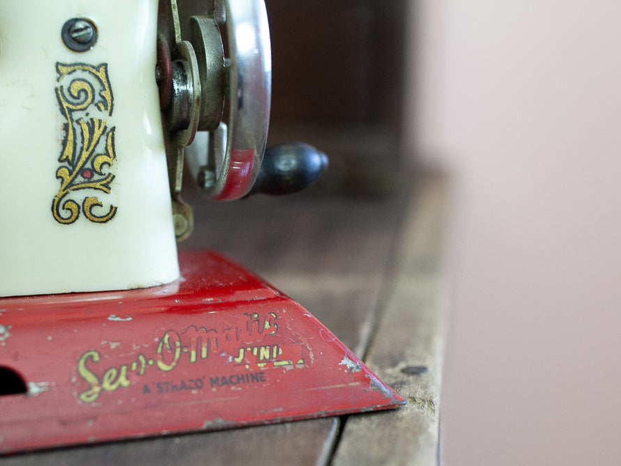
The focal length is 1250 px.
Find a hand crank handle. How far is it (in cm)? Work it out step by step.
Location: (289, 168)
Endpoints: (250, 190), (324, 153)
Apparent size = √((324 − 250)² + (190 − 153)²) = 83 px
Physical size ≈ 1.8 cm
Distance from the camera = focal length × physical size ÷ apparent size = 1250 × 1.8 ÷ 83 = 27.1 cm
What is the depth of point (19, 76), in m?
0.248
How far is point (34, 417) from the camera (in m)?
0.228
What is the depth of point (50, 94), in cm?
24.8
